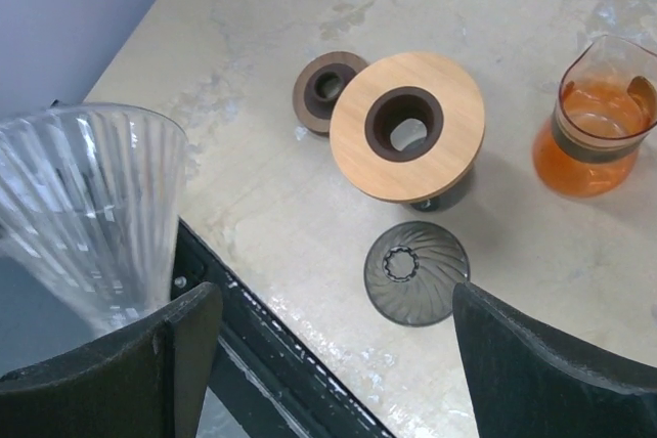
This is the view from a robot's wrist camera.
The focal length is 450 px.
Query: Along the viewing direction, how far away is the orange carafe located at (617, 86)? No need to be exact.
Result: roughly 14 in
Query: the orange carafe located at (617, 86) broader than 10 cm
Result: no
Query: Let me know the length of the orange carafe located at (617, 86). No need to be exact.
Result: roughly 6 in
